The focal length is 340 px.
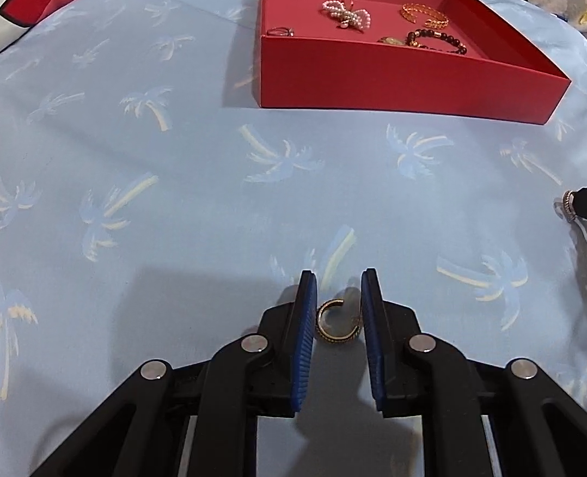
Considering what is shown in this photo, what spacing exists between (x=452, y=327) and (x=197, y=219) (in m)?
0.122

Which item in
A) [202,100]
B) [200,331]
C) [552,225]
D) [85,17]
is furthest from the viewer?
[85,17]

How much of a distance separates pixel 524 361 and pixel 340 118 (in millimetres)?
171

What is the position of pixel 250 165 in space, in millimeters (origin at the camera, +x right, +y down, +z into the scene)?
(-23, -37, 170)

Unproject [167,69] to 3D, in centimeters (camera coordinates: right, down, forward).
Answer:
(-10.0, -12.4, 22.0)

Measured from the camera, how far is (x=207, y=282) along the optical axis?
0.134 m

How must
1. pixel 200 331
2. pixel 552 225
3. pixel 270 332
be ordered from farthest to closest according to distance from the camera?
pixel 552 225 → pixel 200 331 → pixel 270 332

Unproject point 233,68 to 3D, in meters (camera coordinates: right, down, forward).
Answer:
(-0.048, -0.123, 0.223)

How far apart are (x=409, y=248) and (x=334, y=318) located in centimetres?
4.9

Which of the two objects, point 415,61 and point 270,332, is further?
point 415,61

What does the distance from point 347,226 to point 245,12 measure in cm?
27.0

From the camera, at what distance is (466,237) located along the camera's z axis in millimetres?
152

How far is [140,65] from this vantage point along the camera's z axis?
0.224m

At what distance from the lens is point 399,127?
0.195m

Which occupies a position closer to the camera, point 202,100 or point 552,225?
point 552,225

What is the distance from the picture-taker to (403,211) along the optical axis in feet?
0.522

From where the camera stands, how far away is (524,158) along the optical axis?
0.189m

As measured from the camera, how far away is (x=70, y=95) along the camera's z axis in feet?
0.657

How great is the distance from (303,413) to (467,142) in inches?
7.36

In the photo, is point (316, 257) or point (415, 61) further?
point (415, 61)

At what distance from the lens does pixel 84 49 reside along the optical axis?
0.242 m

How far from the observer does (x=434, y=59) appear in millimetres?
167

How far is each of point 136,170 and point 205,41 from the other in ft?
0.513
